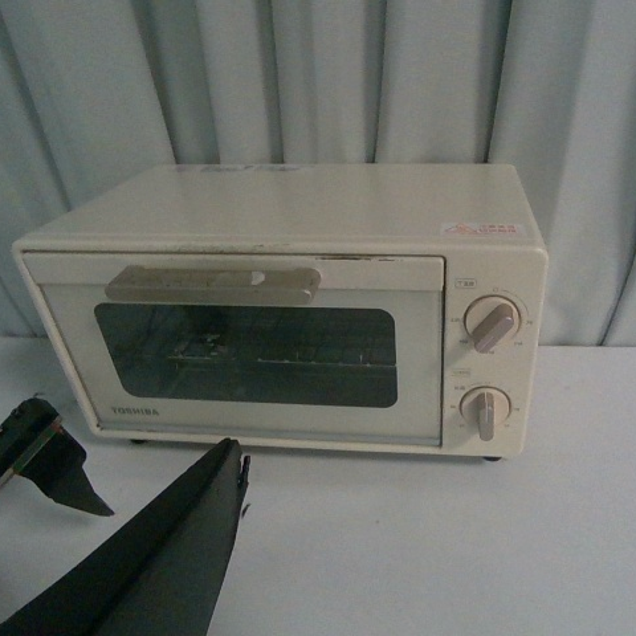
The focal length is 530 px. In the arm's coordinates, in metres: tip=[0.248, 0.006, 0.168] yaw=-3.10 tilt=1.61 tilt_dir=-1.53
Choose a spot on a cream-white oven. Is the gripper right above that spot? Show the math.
Cream-white oven: pixel (346, 308)
Spot straight below the gripper: below the image
Offset right in the image ~ -0.040 m
Offset up in the image ~ 0.246 m
Image right, in the arm's axes = (cos(yaw), sin(yaw)) = (cos(-3.10), sin(-3.10)) = (-0.999, -0.042)
Image up, in the arm's axes = (-sin(yaw), cos(yaw)) = (0.042, -0.999)
Move = offset right * image right + offset up * image up = -0.040 * (-0.999, -0.042) + 0.246 * (0.042, -0.999) = (0.050, -0.244) m
Goal = tip + move = (0.248, 0.006) + (0.050, -0.244) = (0.298, -0.238) m
Distance to move = sqrt(0.050**2 + (-0.244)**2) = 0.249 m
Lined up (within 0.02 m)? 0.249 >= 0.02, so no
